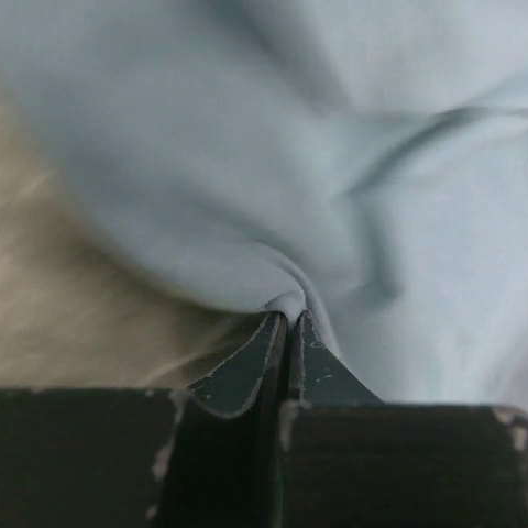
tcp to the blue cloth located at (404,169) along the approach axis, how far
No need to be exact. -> 3 inches
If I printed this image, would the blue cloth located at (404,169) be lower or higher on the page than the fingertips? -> higher
